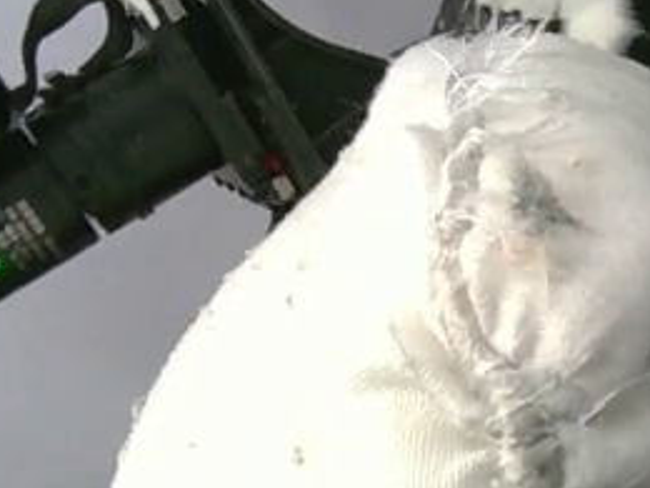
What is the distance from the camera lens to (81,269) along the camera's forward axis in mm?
937

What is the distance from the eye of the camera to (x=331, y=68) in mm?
439

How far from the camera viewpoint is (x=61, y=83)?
1.465 feet

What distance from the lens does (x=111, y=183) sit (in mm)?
440

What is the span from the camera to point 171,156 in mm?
442

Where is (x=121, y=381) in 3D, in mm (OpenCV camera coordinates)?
(-166, 119, 981)

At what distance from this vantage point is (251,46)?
0.422 m

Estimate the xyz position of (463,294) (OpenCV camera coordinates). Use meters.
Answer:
(0.012, 0.004, 0.096)

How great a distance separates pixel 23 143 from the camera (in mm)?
435

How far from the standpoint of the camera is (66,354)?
96.0 cm

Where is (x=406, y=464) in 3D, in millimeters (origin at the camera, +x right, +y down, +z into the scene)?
(6, 17, 83)

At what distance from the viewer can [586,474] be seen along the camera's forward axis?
0.275 feet
